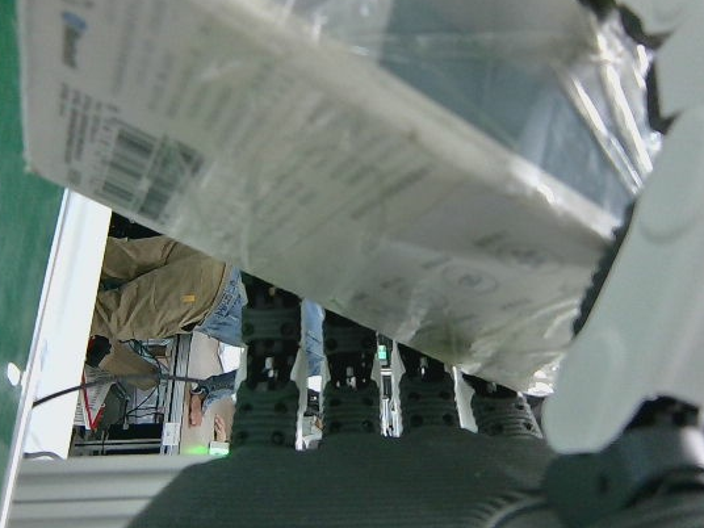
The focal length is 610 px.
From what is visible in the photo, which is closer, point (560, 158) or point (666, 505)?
point (666, 505)

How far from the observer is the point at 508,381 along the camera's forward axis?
142 mm

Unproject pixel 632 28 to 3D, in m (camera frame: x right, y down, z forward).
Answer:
(0.036, -0.030, 0.077)

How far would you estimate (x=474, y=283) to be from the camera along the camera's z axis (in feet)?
0.369

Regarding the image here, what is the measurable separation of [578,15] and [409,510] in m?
0.088

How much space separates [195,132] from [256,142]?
0.033ft

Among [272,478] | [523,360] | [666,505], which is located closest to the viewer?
[666,505]

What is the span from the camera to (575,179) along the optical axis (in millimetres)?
102

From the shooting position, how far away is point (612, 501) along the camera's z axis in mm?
64

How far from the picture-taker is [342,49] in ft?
0.274

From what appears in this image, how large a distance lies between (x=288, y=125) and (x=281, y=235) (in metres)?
0.028

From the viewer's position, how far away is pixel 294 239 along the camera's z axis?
11.5 cm

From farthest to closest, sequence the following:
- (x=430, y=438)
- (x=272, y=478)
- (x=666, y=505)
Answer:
(x=430, y=438) → (x=272, y=478) → (x=666, y=505)

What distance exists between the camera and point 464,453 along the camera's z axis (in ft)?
0.301

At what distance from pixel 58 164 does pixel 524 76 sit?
8.4 cm

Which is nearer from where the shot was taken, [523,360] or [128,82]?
[128,82]

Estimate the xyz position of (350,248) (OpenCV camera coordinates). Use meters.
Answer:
(0.000, -0.003, 0.113)

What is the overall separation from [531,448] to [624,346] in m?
0.040

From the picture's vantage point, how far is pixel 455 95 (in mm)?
95

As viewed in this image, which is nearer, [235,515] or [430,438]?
[235,515]

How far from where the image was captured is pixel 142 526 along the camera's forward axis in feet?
0.258

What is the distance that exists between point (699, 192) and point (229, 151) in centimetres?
6.7

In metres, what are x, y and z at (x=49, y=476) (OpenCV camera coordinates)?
(-0.213, 0.149, 0.430)
